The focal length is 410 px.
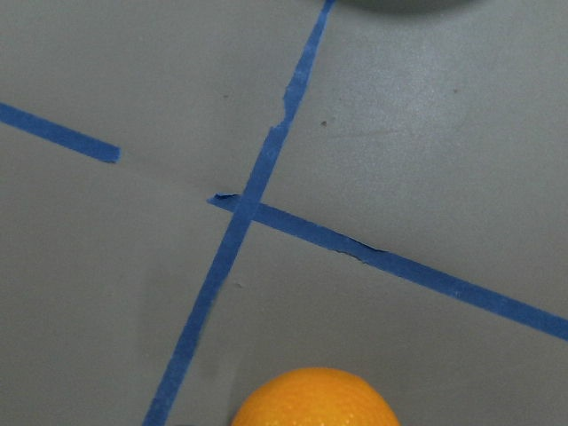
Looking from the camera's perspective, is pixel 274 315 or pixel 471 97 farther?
pixel 471 97

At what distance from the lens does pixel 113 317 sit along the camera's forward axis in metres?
0.197

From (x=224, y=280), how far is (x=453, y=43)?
0.583 feet

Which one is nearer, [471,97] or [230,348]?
[230,348]

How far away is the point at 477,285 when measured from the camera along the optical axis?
7.96 inches

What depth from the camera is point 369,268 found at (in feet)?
0.666

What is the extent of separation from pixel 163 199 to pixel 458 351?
0.163 m

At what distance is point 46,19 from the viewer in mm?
226

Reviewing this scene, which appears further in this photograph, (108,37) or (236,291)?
(108,37)

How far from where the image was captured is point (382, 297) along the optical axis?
20.0 cm

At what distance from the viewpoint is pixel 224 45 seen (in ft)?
0.735

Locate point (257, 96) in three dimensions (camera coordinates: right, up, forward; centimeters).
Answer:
(-1.5, 6.2, 21.9)

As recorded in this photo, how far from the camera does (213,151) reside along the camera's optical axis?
21.3cm

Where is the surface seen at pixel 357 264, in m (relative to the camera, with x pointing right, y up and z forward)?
(0.036, -0.026, 0.203)

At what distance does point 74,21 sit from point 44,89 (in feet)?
0.138

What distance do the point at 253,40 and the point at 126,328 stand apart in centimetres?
16.4

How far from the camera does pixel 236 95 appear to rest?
219 millimetres

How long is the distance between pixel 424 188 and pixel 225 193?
0.334ft

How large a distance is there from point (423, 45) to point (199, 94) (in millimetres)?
125

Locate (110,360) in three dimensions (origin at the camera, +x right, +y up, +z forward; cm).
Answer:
(-8.2, -7.0, 19.4)

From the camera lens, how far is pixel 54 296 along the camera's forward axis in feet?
0.653
